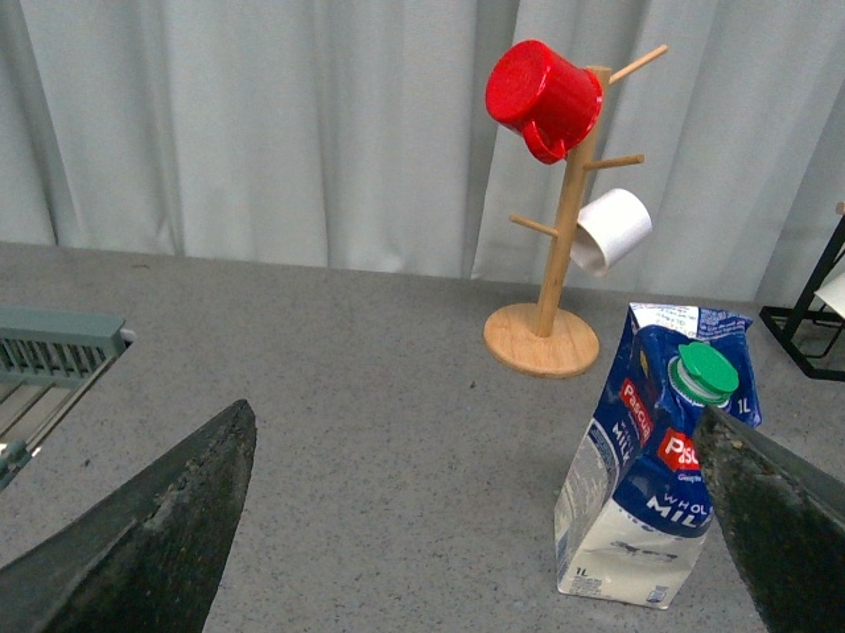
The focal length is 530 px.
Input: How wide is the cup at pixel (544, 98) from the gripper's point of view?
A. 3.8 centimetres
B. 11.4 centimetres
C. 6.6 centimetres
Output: C
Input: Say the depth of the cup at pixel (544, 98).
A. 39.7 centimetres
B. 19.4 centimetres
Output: A
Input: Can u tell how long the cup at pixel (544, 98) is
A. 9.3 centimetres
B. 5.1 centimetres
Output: A
